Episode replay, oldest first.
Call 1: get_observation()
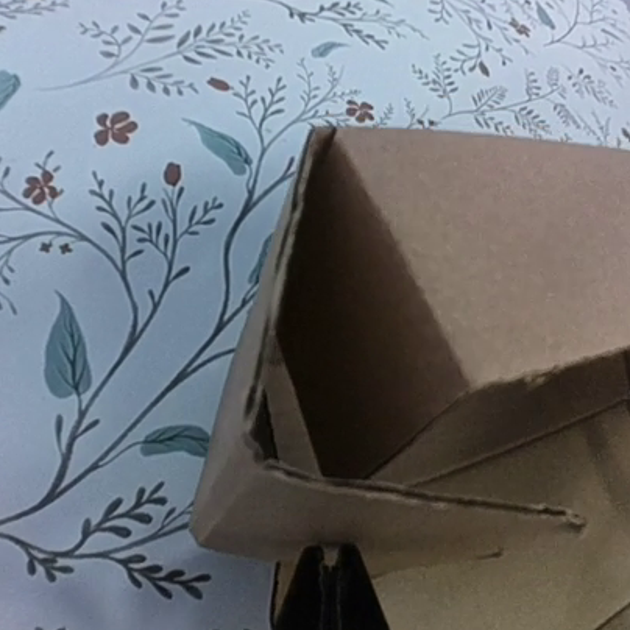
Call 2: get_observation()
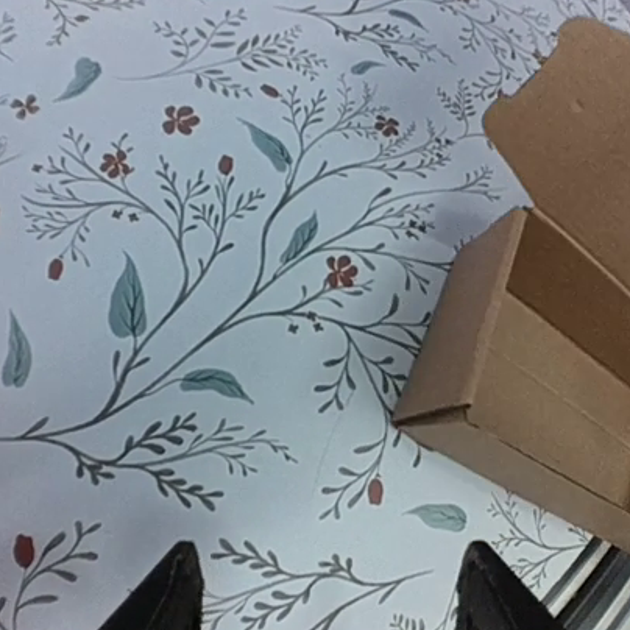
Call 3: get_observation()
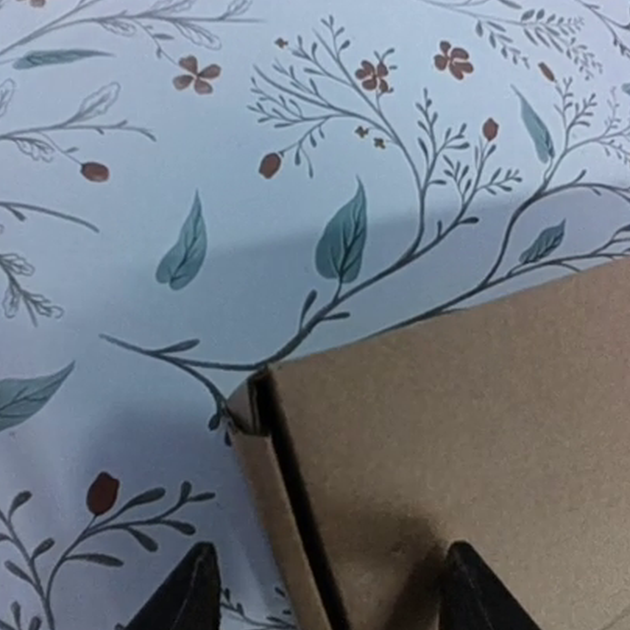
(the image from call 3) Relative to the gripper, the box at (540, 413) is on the right.
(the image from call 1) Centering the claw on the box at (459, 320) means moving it 16 millimeters to the right and 57 millimeters up.
